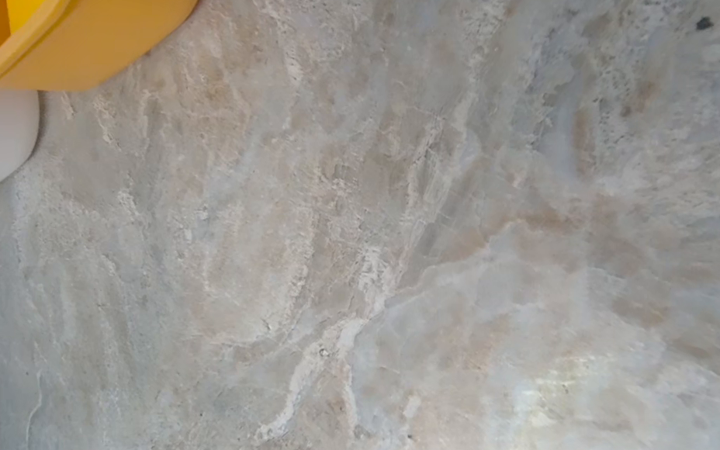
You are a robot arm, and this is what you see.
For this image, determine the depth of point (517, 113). Estimated at 17.4cm.
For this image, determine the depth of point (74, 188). Estimated at 33.6cm.
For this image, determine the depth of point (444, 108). Estimated at 19.0cm.
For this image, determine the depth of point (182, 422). Estimated at 29.6cm.
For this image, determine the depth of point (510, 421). Estimated at 18.3cm.
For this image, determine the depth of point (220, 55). Estimated at 25.6cm.
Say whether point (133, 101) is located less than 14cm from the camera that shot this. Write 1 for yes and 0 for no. 0
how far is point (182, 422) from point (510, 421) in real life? Just about 19.1cm.
